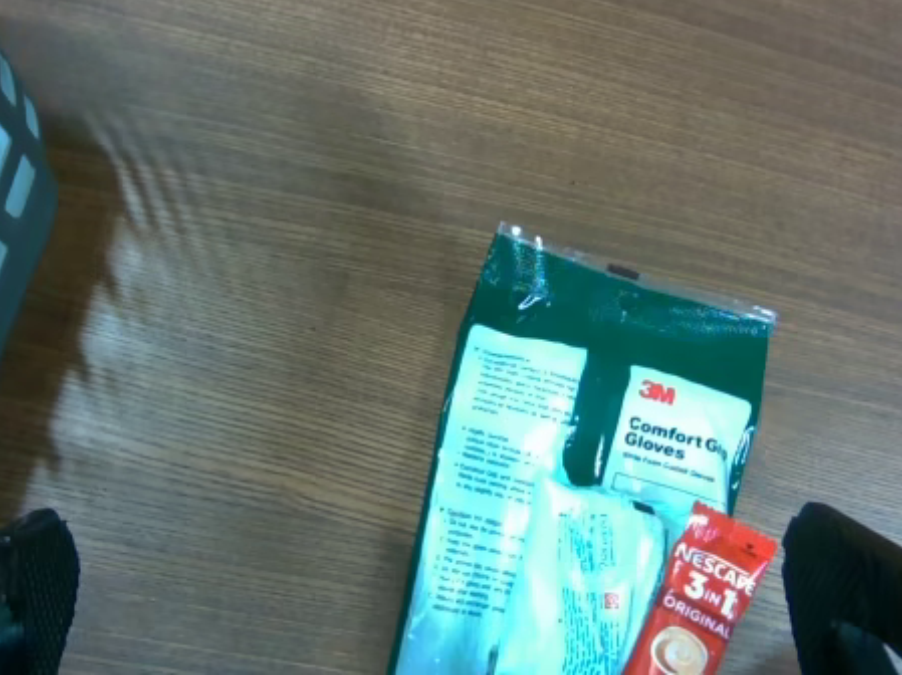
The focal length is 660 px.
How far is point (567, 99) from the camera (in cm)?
32.8
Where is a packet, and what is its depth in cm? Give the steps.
Position in the image: (722, 553)
Endpoints: (663, 588), (735, 624)
Size in pixels = √((735 - 663)² + (624 - 588)²) = 80 px
True size ≈ 2.7 cm
Depth = focal length · true size / size in pixels = 660 · 2.7 / 80 = 22.3 cm
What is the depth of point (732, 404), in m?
0.288
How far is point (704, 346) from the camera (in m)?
0.293
